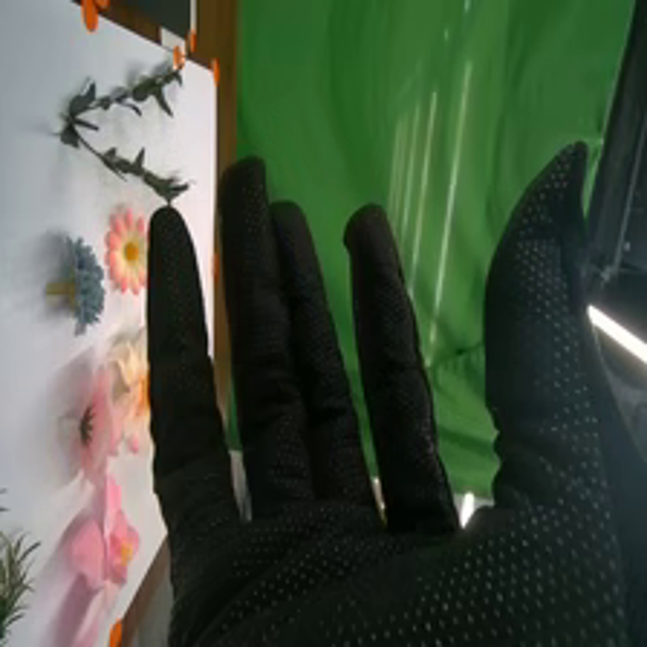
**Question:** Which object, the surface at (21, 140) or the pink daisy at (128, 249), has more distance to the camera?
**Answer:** The pink daisy at (128, 249).

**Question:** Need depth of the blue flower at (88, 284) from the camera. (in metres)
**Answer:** 0.218 m.

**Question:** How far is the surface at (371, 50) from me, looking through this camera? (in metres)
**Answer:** 0.540 m.

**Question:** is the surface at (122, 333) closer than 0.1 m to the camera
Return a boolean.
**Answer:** False

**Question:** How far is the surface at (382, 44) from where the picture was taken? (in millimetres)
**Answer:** 538 mm.

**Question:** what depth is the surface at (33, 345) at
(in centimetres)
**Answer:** 20.0 cm.

